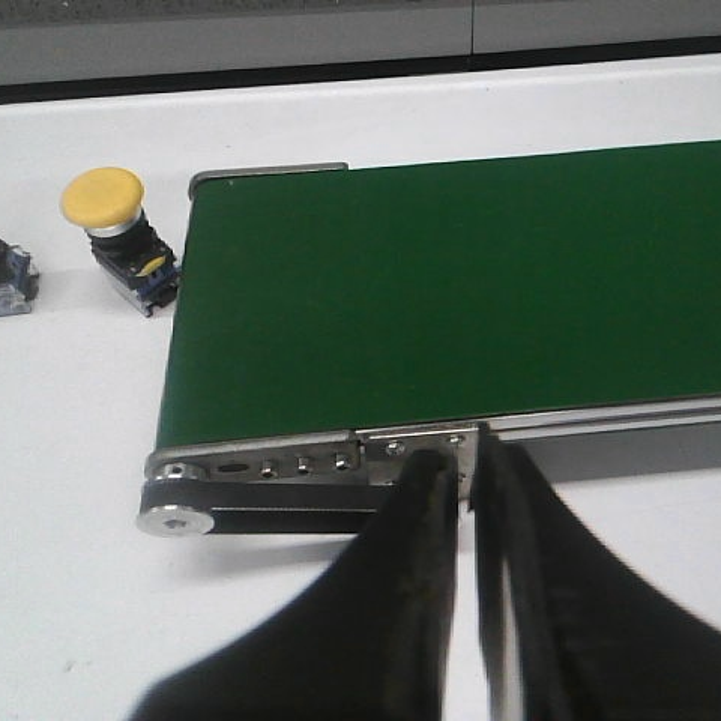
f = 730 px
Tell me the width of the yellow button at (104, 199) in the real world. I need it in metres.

0.04 meters

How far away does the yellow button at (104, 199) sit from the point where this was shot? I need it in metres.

0.36 meters

